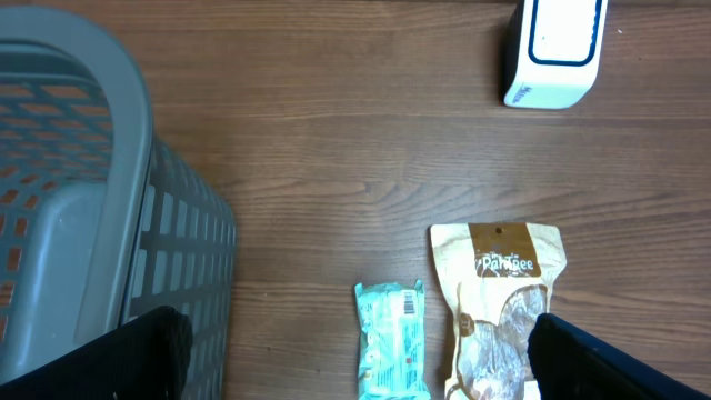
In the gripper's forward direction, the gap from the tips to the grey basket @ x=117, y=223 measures 6.1 centimetres.
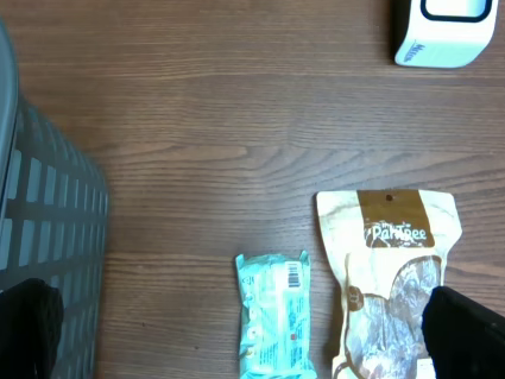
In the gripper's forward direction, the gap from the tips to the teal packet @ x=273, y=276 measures 23.5 centimetres.
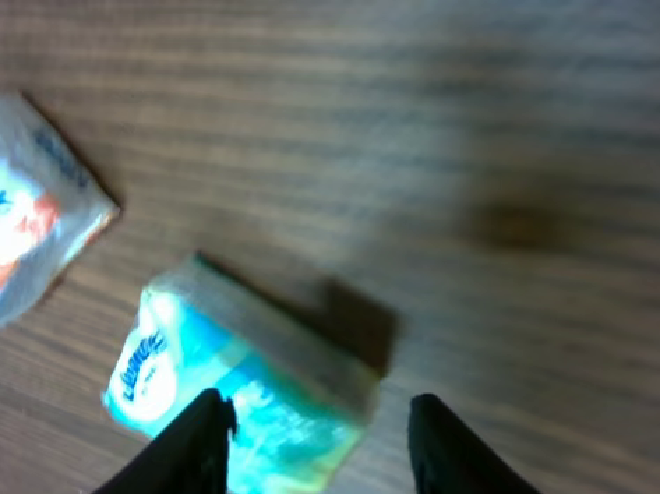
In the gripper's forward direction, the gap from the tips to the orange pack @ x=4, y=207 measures 4.7 centimetres.
